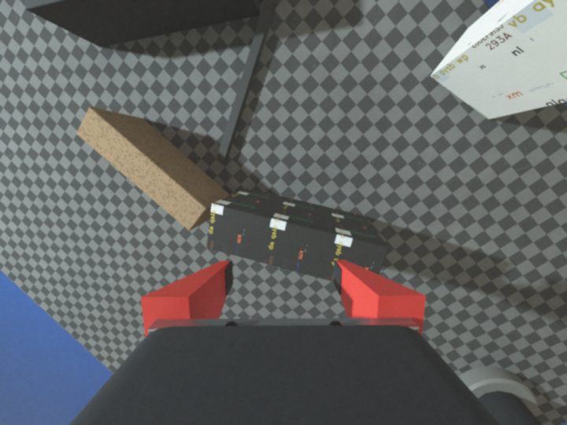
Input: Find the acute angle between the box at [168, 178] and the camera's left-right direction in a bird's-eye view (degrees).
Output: 41°.
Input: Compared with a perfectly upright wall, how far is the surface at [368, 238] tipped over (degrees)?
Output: 0°.
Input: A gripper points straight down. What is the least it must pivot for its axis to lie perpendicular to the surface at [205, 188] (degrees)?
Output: 90°.
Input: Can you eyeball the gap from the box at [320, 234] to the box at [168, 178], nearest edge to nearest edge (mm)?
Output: 19 millimeters.
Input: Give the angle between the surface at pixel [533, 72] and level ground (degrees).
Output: 90°.
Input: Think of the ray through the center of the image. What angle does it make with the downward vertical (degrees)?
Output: 16°.
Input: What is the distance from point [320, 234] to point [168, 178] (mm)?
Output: 160 millimeters.
